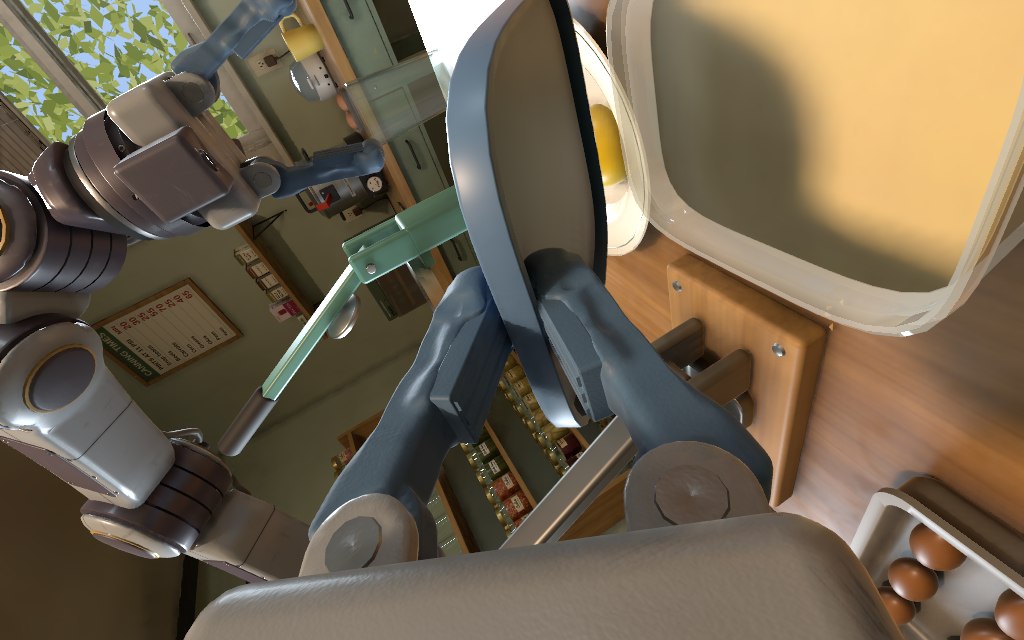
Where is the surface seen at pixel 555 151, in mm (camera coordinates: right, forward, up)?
(15, 162, 59)

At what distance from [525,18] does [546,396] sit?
11.2 cm

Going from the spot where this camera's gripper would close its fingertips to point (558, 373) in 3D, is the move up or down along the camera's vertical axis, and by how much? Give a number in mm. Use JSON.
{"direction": "down", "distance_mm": 21}

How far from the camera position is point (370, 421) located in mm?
2175

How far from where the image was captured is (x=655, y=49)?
0.612ft

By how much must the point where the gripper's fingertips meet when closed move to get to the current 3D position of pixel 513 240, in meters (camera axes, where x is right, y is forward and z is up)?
(-0.002, -0.030, 0.008)

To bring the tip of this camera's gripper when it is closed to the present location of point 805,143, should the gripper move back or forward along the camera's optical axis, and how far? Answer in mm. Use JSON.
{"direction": "forward", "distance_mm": 28}

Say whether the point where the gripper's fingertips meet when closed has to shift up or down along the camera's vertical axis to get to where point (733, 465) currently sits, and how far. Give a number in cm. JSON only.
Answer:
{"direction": "down", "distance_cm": 2.7}

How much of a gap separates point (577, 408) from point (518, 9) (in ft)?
0.369

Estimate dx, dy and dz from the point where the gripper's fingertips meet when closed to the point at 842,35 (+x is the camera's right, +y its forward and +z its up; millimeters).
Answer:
(87, 2, 69)

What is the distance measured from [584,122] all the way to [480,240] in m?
0.143

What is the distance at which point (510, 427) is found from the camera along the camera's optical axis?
2.232 metres

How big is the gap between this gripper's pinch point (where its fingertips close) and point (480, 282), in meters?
0.017

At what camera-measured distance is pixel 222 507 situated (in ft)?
1.403

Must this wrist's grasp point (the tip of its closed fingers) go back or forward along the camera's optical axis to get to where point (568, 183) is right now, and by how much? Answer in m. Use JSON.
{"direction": "forward", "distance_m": 0.055}

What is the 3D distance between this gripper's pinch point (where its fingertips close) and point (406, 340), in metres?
2.803

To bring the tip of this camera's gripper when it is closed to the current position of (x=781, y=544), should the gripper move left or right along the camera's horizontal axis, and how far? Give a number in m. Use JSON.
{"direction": "right", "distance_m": 0.022}

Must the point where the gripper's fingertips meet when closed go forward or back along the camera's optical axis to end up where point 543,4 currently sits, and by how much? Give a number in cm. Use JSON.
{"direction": "forward", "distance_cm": 4.1}

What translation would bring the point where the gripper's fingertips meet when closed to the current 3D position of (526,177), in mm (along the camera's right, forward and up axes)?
(2, 3, 31)

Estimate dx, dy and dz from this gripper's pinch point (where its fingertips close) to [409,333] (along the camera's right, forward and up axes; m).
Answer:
(-0.627, 2.708, -0.090)
